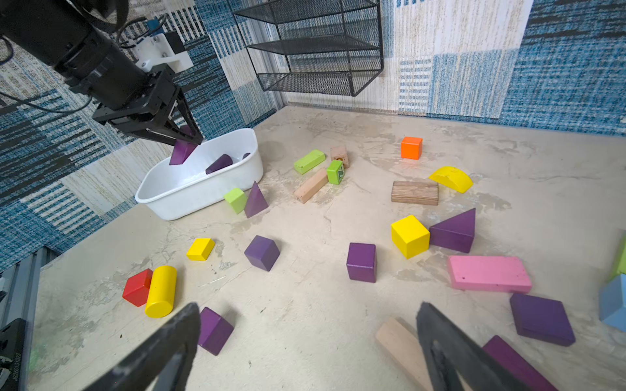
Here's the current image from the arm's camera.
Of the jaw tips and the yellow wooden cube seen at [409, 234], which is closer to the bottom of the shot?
The jaw tips are closer to the bottom edge than the yellow wooden cube seen at [409, 234].
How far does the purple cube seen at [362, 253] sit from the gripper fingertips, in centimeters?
The Euclidean distance from the gripper fingertips to the purple cube seen at [362, 253] is 16.3cm.
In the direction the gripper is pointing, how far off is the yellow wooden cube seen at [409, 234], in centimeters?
In the pointing direction, the distance still to close between the jaws and the yellow wooden cube seen at [409, 234] is 14.2cm.
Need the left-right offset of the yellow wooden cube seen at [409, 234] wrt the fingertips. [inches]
The TCP must translate sideways to align with the yellow wooden cube seen at [409, 234], by 4.4in right.
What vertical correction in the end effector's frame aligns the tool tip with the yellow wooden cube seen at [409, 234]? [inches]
In gripper coordinates, the vertical correction needed to align with the yellow wooden cube seen at [409, 234] is 2.4in down.
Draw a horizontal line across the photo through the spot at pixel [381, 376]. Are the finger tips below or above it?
In the photo, the finger tips are above the spot at pixel [381, 376].
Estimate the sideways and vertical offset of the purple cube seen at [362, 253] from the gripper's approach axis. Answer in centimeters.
Aligning the claw with the purple cube seen at [362, 253] in the end effector's frame takes 5.7cm right and 7.8cm down.
